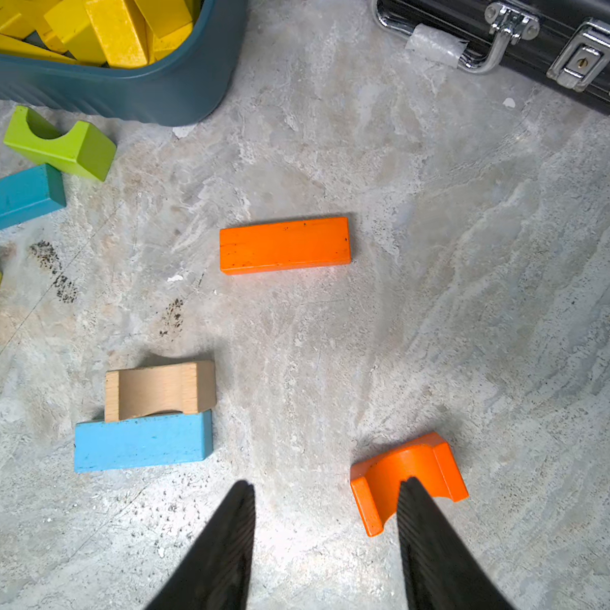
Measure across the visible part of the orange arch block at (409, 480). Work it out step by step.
Actual size ≈ 6.0 cm
Edges: (356, 503), (455, 462)
Apparent size = √((455 − 356)² + (503 − 462)²) = 107 px
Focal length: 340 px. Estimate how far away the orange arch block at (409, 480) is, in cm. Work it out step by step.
Distance = focal length × actual size ÷ apparent size = 340 × 6.0 ÷ 107 = 19.1 cm
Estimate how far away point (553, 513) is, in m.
0.213
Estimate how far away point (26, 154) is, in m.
0.255
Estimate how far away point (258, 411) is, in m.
0.233
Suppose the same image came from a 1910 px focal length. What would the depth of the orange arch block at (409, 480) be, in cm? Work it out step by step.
Distance = focal length × actual size ÷ apparent size = 1910 × 6.0 ÷ 107 = 107.1 cm
